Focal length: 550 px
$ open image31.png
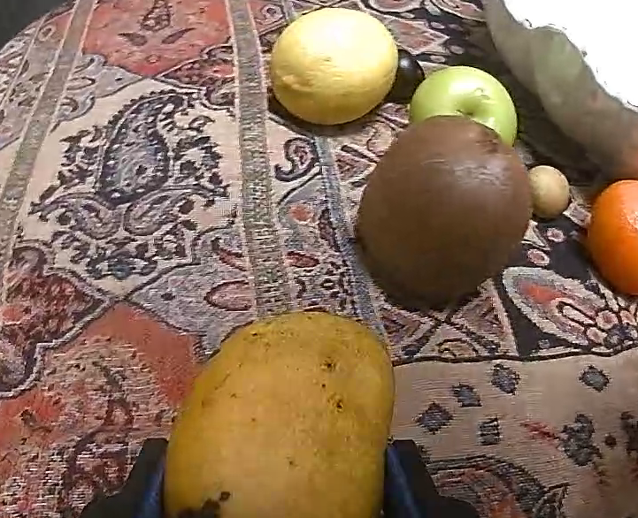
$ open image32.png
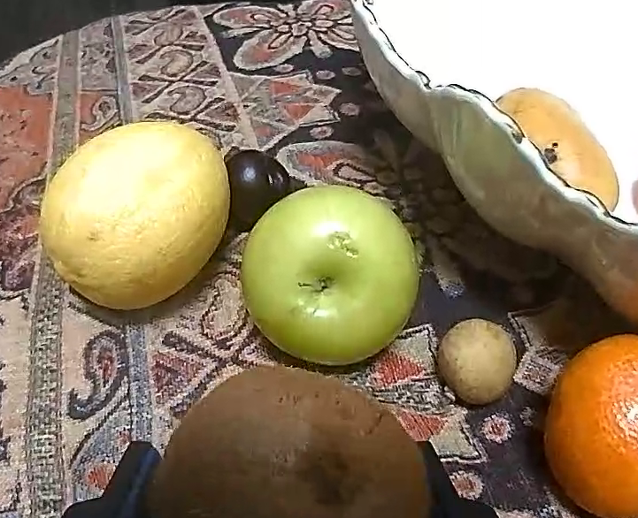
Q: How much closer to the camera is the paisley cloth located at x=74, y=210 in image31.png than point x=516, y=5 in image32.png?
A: 0.059 meters
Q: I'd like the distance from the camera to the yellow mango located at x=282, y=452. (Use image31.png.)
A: approx. 0.094 meters
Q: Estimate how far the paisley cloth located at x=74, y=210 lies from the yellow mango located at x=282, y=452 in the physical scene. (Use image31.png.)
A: approx. 0.153 meters
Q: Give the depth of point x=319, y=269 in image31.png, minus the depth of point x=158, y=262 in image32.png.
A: 0.051 meters
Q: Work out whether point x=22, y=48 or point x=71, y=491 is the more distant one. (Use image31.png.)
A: point x=22, y=48
